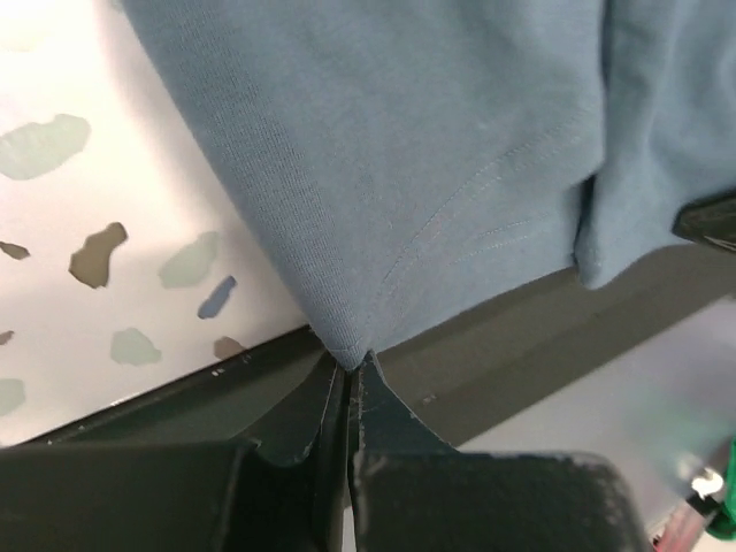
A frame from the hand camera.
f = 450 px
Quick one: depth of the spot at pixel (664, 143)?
0.170 metres.

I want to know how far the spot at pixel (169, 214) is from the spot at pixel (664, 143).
0.176 metres.

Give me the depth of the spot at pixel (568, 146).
0.145 metres.

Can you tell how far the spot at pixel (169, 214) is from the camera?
0.117 metres.

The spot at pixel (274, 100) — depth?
0.104 metres.

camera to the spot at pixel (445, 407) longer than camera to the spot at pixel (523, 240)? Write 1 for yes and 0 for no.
1

